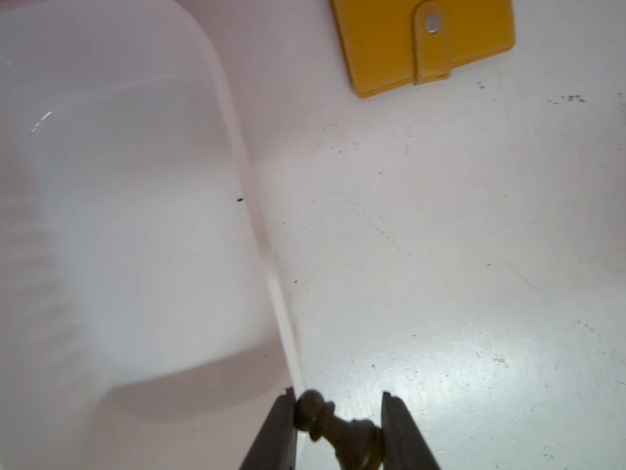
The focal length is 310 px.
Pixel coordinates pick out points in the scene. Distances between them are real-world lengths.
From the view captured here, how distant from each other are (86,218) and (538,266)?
0.31 meters

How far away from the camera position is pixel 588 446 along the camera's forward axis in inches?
8.54

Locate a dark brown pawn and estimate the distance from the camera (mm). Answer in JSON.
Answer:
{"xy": [344, 439], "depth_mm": 87}

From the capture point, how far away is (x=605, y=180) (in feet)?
0.66

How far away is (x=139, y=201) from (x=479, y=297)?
242 millimetres

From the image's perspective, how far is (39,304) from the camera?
20.4 cm

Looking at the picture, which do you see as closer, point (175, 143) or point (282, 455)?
point (282, 455)

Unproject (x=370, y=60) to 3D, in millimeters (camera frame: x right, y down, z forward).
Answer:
(36, -101, 190)

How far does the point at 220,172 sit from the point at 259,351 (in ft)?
0.39

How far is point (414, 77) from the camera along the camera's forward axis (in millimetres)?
190

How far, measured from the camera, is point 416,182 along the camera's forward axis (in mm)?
207

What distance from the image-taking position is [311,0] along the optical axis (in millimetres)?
201

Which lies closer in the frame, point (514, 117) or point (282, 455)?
point (282, 455)

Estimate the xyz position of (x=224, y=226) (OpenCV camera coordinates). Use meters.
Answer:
(-0.059, -0.005, 0.213)

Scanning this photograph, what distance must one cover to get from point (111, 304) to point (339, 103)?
20.0cm

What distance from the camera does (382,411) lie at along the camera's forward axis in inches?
3.63

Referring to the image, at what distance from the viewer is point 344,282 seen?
215mm

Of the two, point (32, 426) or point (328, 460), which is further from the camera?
point (328, 460)

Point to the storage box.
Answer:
[223,87]
